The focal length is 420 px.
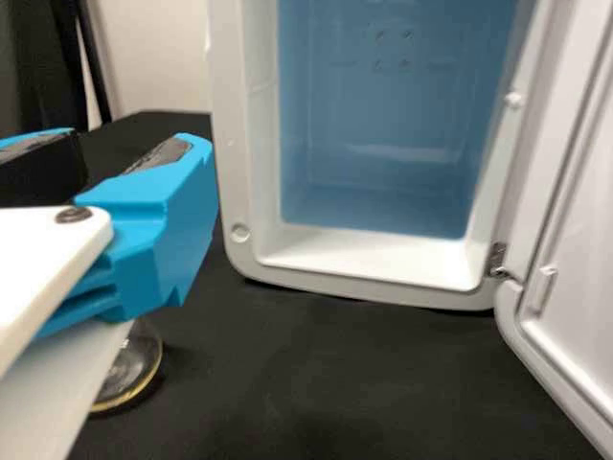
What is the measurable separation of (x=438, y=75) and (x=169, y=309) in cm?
38.8

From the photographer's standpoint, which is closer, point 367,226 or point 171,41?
point 367,226

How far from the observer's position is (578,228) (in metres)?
0.270

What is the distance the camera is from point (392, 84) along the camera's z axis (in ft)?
1.635

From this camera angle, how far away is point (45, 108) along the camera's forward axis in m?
1.078

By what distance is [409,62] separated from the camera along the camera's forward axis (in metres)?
0.484

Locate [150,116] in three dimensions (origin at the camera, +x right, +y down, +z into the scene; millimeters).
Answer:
(-390, -293, 1079)

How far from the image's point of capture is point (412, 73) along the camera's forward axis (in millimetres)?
488

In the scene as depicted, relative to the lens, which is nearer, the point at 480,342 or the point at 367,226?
the point at 480,342

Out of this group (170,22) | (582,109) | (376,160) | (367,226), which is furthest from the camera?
(170,22)

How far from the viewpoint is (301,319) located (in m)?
0.379

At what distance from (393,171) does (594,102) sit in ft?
0.969

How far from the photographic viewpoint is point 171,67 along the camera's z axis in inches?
43.56

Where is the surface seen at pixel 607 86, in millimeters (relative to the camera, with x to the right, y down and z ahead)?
(175, -83, 241)

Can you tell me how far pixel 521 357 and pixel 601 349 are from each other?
0.073m

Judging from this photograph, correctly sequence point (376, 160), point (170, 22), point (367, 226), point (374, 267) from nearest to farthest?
point (374, 267) < point (367, 226) < point (376, 160) < point (170, 22)

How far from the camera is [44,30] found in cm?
104.1

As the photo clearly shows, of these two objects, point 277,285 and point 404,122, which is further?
point 404,122

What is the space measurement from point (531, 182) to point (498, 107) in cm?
8.4

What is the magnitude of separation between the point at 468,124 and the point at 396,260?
0.202 metres

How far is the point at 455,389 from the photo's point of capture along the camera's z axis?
0.308 meters

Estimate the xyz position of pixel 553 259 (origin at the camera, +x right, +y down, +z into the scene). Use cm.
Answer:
(17.3, 2.0, 29.1)

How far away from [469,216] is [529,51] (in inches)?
6.70
